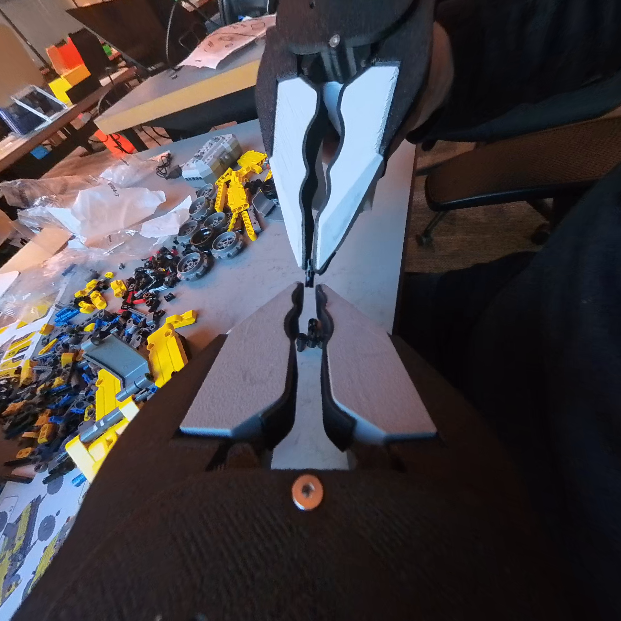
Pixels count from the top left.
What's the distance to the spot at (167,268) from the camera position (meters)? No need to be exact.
around 0.32 m
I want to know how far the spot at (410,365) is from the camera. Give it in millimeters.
around 82 mm
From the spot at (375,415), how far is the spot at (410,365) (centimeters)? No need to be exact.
around 2 cm
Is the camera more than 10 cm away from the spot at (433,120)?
yes
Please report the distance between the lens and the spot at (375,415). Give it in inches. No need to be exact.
around 3 in
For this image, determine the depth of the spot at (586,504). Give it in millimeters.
around 98 mm
